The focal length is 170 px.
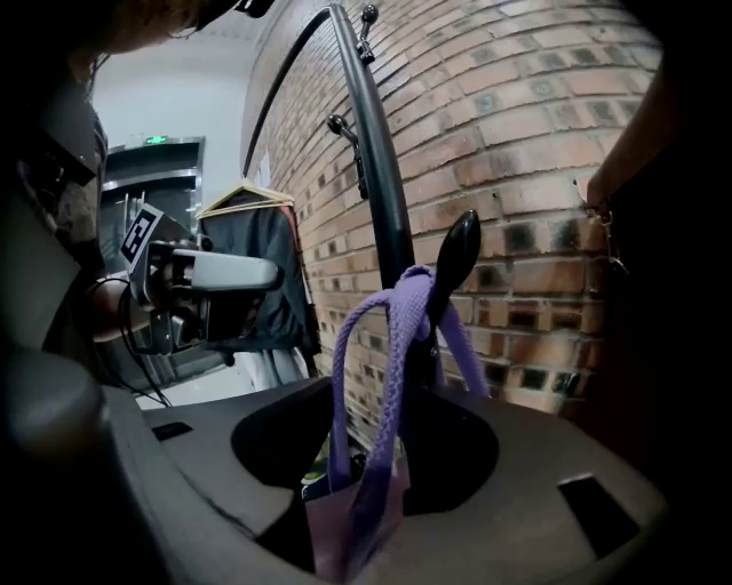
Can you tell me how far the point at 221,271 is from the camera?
0.119m

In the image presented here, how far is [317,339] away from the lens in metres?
0.799

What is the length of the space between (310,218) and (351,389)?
2.373 feet

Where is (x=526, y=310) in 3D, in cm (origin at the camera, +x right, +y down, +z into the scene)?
(26.0, 2.8, 22.1)

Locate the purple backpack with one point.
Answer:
[357,520]

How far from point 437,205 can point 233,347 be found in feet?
2.906

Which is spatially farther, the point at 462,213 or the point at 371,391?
the point at 371,391

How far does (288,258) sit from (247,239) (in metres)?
0.204

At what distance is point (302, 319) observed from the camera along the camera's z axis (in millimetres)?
705

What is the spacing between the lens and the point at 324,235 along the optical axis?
58.2cm

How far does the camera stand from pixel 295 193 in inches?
26.86

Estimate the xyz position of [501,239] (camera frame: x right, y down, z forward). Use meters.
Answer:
(0.217, -0.086, 0.230)

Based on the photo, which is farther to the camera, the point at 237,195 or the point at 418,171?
the point at 237,195

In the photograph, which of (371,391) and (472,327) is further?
(371,391)

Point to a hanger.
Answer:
(247, 205)

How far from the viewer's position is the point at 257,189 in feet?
2.107

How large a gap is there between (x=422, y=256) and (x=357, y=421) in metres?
0.826

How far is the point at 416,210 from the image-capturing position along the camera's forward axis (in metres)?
0.325

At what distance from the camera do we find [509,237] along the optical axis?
220 mm
